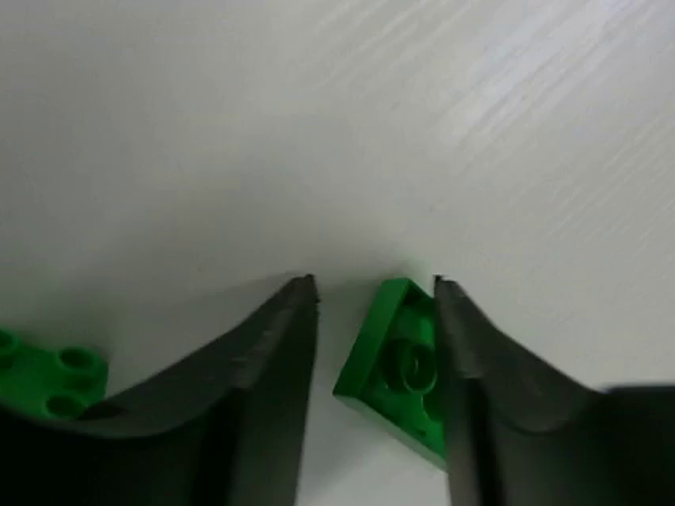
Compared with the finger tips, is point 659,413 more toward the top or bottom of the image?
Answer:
bottom
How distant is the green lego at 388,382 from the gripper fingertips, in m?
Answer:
0.021
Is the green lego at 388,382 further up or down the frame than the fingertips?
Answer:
down
